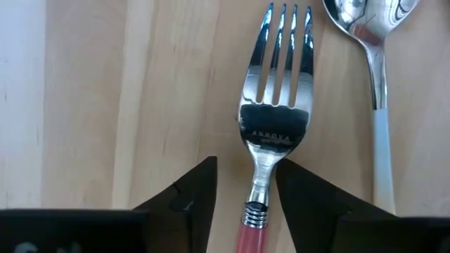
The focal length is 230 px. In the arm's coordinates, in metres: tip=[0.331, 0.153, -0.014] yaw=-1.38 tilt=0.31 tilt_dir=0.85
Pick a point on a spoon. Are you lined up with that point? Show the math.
Spoon: pixel (366, 18)
Going straight down, the gripper lands at: (248, 168)
Offset right in the image ≈ 0.048 m
Offset up in the image ≈ 0.065 m
Image right, in the arm's axes = (cos(yaw), sin(yaw)) = (cos(-1.38), sin(-1.38)) = (0.190, -0.982)
Image up, in the arm's axes = (-sin(yaw), cos(yaw)) = (0.982, 0.190)
Move = offset right × image right + offset up × image up = 0.048 × (0.190, -0.982) + 0.065 × (0.982, 0.190) = (0.073, -0.035) m
Goal = tip + move = (0.331, 0.153) + (0.073, -0.035) = (0.404, 0.118) m
Length of the move = √(0.073² + (-0.035)²) = 0.081 m
Lined up (within 0.02 m)? 0.081 ≥ 0.02, so no
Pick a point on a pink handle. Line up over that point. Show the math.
Pink handle: pixel (252, 235)
Going straight down, the gripper lands at: (248, 168)
Offset right in the image ≈ 0.004 m
Offset up in the image ≈ -0.026 m
Image right, in the arm's axes = (cos(yaw), sin(yaw)) = (cos(-1.38), sin(-1.38)) = (0.190, -0.982)
Image up, in the arm's axes = (-sin(yaw), cos(yaw)) = (0.982, 0.190)
Move = offset right × image right + offset up × image up = 0.004 × (0.190, -0.982) + (-0.026) × (0.982, 0.190) = (-0.025, -0.009) m
Goal = tip + move = (0.331, 0.153) + (-0.025, -0.009) = (0.306, 0.144) m
Length of the move = √((-0.025)² + (-0.009)²) = 0.027 m
Already lined up (within 0.02 m)? 0.027 ≥ 0.02, so no
